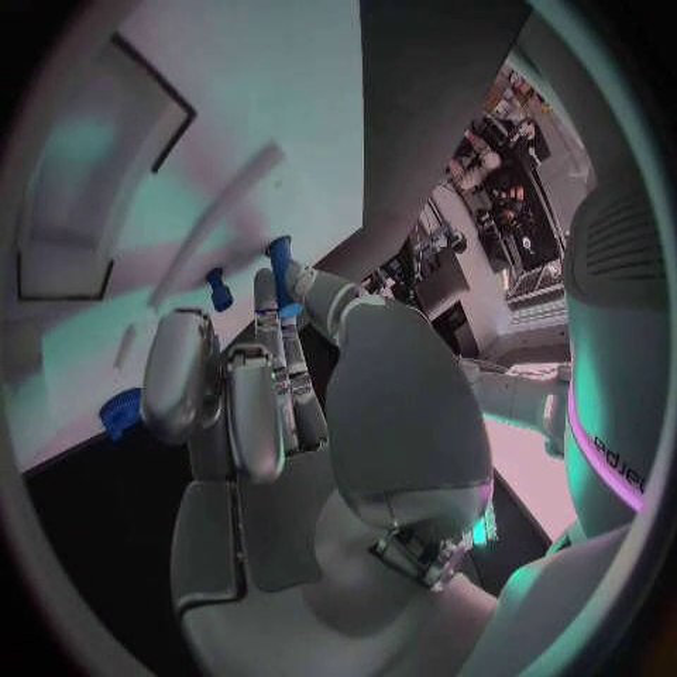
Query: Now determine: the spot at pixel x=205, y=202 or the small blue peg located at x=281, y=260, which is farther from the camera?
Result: small blue peg located at x=281, y=260
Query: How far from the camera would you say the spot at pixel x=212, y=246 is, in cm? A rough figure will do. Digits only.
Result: 9
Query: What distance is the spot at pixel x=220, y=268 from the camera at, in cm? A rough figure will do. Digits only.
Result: 11
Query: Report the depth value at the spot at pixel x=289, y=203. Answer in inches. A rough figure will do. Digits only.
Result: 4
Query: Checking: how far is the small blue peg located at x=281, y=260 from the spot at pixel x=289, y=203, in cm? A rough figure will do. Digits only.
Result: 3
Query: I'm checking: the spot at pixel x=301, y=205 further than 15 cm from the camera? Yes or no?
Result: no
